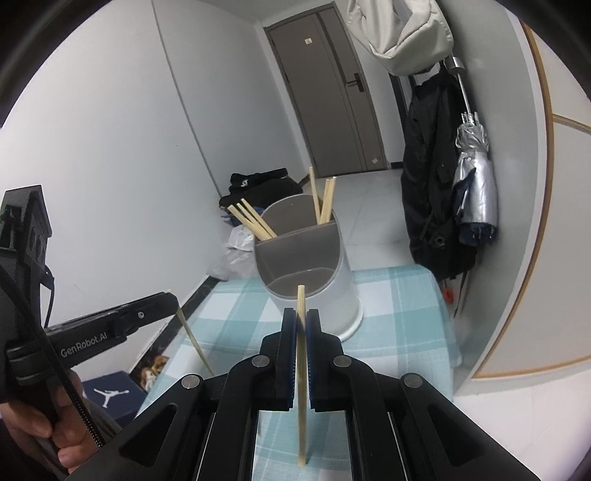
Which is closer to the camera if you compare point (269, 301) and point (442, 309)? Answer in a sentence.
Of point (269, 301) and point (442, 309), the shallower in depth is point (442, 309).
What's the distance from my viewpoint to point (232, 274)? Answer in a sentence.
The distance between the lens and point (232, 274) is 118.3 cm.
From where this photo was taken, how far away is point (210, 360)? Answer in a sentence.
The distance between the lens and point (210, 360) is 32.1 cm.
